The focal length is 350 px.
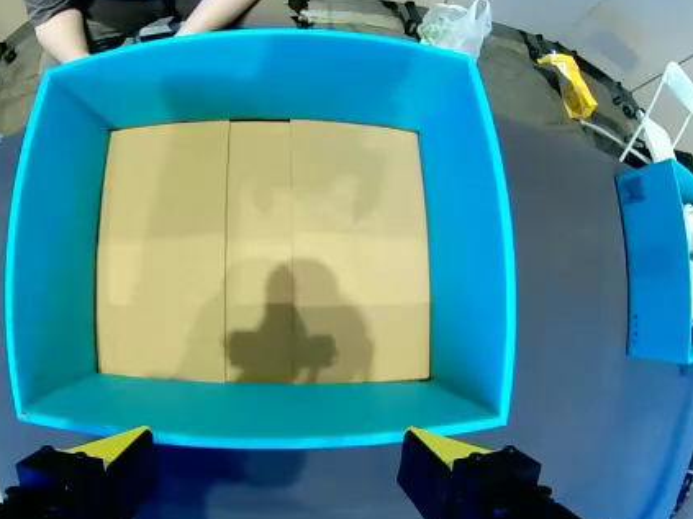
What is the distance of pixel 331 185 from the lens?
355 mm

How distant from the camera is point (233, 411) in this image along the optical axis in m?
0.227

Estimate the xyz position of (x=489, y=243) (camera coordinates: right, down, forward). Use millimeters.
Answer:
(112, -15, 255)

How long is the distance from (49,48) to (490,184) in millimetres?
857

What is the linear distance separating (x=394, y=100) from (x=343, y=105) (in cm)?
5.2

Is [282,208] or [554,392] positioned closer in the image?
[282,208]

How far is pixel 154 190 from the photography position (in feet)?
1.045

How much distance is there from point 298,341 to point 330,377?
4.8 cm

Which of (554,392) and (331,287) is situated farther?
(554,392)

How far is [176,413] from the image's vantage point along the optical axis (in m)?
0.209

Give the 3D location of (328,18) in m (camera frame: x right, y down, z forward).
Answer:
(-0.021, -1.107, 1.311)

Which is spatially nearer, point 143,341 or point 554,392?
point 143,341

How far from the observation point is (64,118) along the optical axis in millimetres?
219

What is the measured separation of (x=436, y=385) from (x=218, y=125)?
35.4cm

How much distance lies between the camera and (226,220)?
330 millimetres

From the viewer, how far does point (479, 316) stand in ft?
0.875

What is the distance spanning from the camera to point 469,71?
253 mm

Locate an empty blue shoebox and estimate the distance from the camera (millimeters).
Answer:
(251, 416), 221 millimeters
